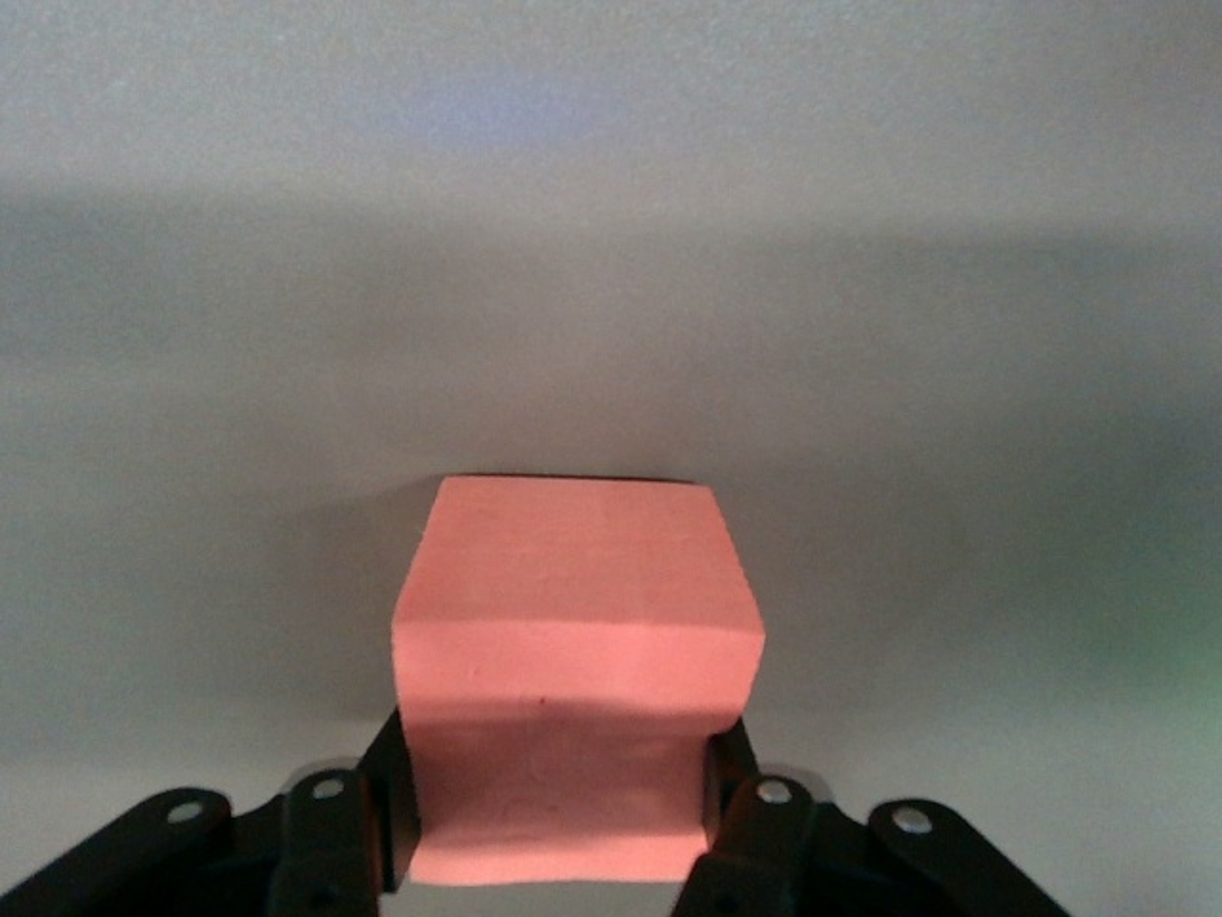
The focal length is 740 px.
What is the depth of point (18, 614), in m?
0.178
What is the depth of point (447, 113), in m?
0.137
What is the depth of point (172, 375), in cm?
15.5
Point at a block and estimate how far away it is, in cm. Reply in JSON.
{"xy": [579, 631], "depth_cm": 12.0}
